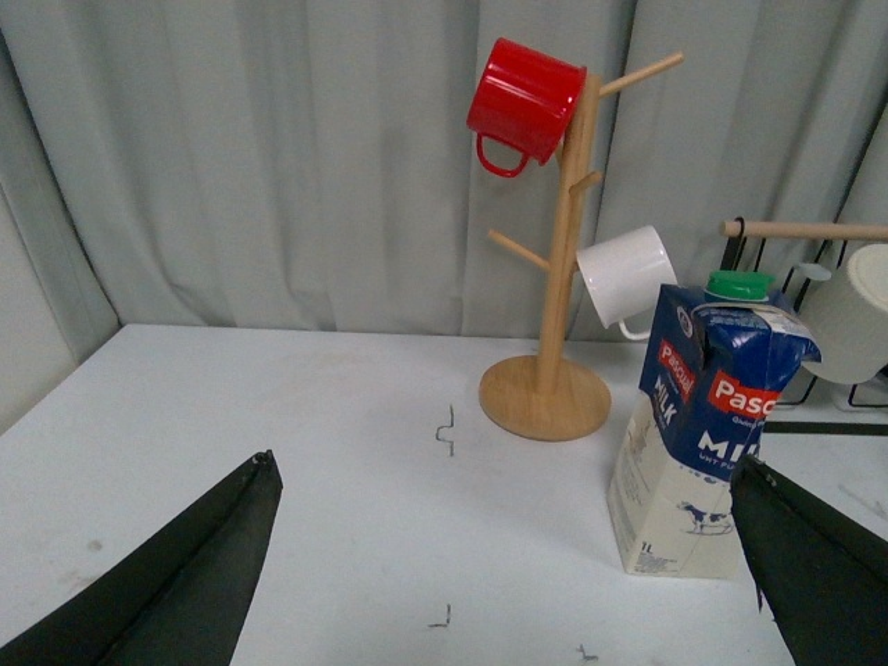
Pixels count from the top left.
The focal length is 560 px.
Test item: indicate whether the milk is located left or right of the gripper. Right
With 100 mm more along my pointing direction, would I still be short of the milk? Yes
